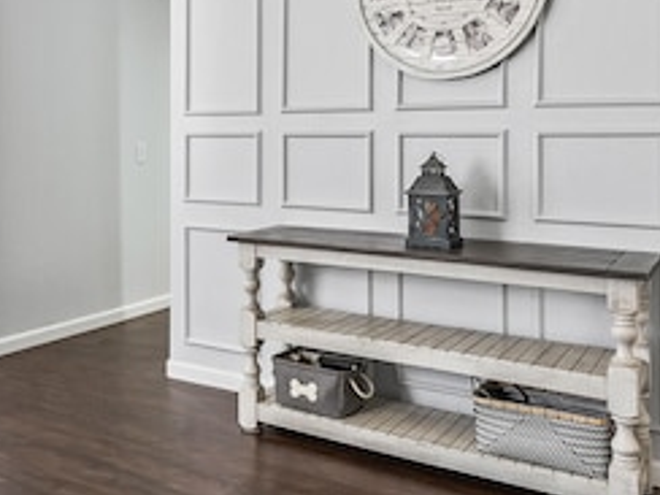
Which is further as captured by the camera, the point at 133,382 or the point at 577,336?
the point at 133,382

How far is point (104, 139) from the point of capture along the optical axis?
520 cm

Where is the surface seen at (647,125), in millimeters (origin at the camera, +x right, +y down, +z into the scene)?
(1083, -448, 3168)

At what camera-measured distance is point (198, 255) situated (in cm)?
413

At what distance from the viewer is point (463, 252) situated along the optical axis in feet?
10.4

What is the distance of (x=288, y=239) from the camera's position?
3.45 meters

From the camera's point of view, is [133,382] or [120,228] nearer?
[133,382]

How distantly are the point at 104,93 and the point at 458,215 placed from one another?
283cm

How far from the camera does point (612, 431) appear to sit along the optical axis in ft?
9.93

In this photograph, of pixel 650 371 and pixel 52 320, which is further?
pixel 52 320

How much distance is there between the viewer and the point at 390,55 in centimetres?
352

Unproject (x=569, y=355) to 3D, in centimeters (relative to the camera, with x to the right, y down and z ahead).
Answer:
(78, 34, 315)

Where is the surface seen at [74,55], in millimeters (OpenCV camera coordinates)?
(-1584, -1186, 4914)

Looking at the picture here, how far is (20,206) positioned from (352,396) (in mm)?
2291

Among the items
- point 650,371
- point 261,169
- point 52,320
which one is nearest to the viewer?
point 650,371

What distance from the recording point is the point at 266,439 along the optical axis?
11.6ft

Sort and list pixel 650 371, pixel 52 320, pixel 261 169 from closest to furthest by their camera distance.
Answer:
pixel 650 371 < pixel 261 169 < pixel 52 320

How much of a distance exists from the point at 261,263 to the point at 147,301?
237 cm

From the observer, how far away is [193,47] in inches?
158

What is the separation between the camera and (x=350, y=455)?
3.44 metres

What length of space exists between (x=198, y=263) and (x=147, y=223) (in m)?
1.65

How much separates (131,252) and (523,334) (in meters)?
2.92

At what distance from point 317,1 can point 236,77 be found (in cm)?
54
